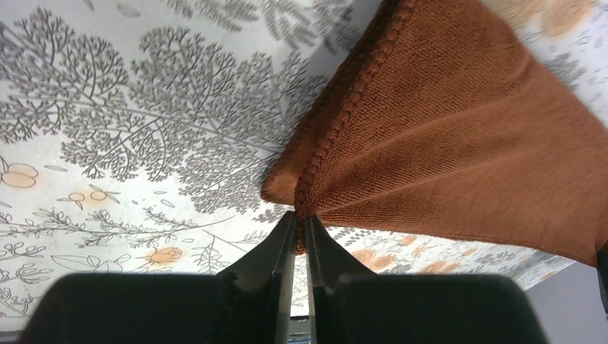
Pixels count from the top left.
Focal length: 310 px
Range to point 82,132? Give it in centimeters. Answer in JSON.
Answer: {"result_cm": 12.8}
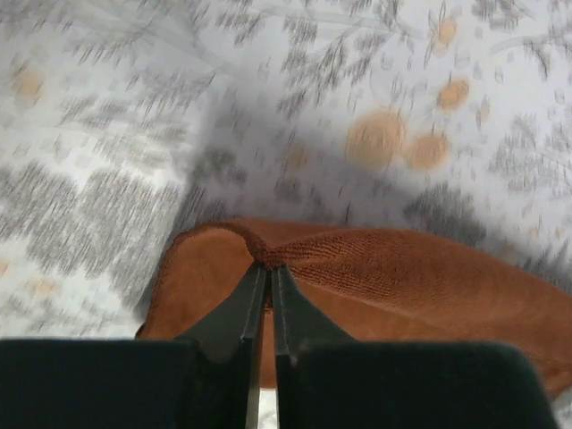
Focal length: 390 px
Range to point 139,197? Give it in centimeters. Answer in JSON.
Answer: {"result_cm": 22.8}
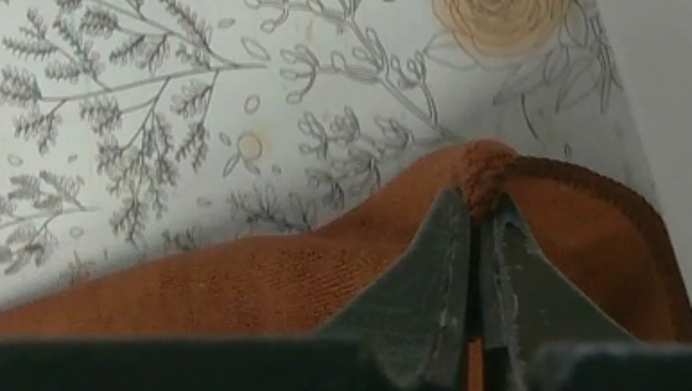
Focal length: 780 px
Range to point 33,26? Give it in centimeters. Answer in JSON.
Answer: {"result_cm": 29.1}
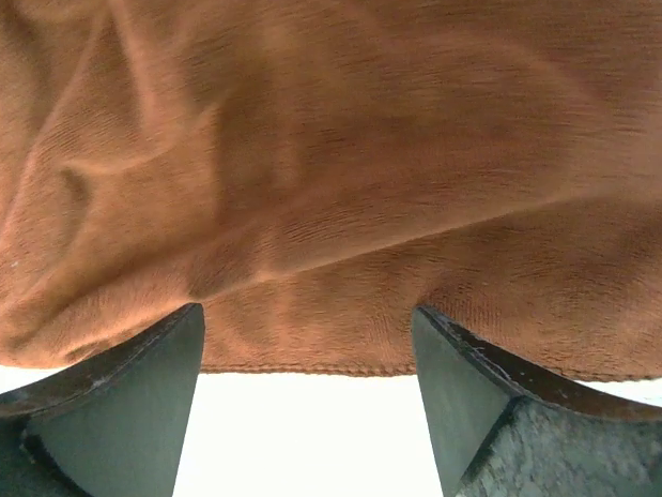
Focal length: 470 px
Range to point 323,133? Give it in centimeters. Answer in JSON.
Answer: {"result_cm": 13.5}
